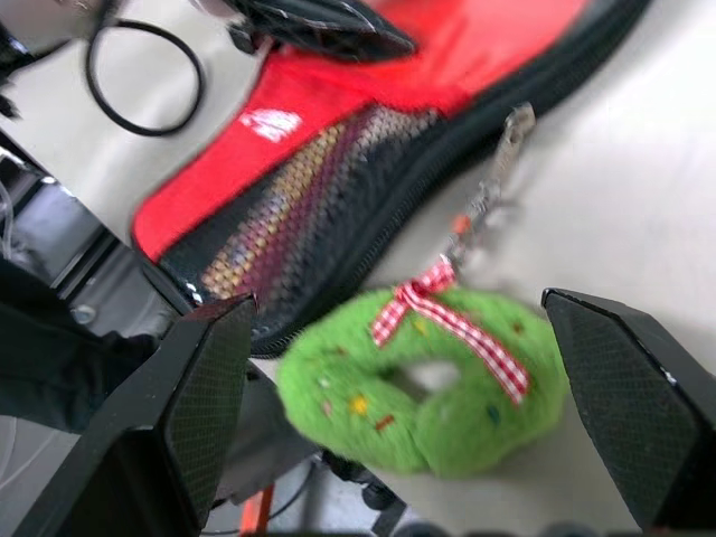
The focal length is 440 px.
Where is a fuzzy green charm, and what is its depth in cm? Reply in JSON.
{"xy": [455, 433], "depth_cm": 11.6}
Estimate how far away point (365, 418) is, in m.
0.125
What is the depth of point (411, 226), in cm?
16.8
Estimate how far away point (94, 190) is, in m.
0.282
